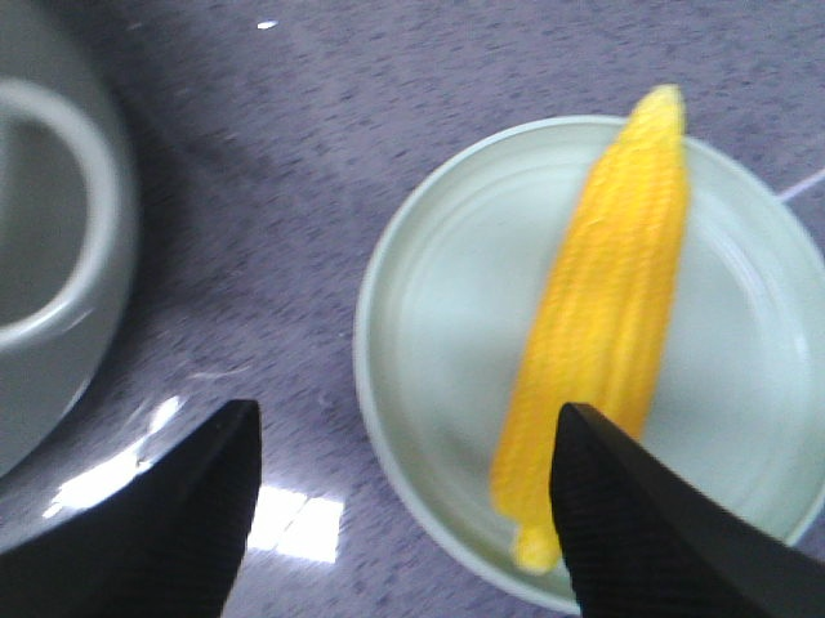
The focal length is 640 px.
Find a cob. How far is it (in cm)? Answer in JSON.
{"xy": [606, 309], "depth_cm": 23.0}
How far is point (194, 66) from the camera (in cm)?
29.5
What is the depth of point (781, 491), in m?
0.255
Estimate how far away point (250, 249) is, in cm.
28.2
